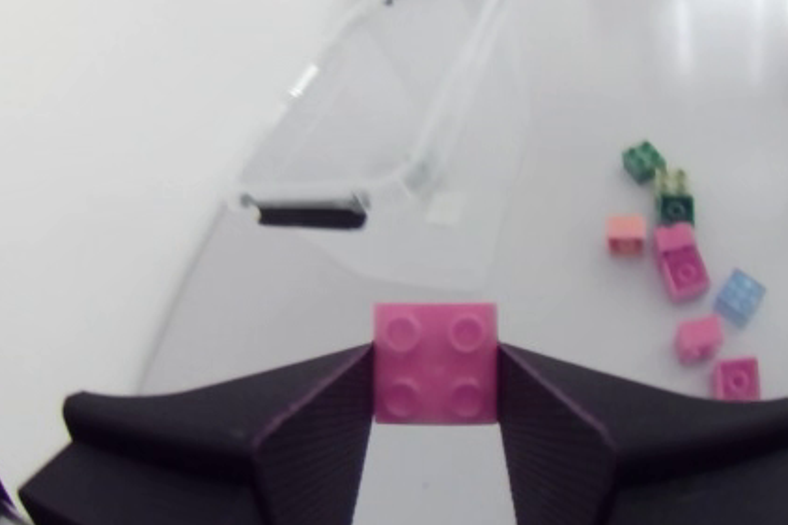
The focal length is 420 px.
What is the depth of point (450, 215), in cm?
30.9
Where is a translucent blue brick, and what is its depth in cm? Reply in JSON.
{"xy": [740, 297], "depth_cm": 25.1}
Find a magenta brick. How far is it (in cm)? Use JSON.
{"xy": [434, 337], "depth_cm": 9.8}
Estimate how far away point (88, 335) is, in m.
0.427
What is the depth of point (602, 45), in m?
0.488
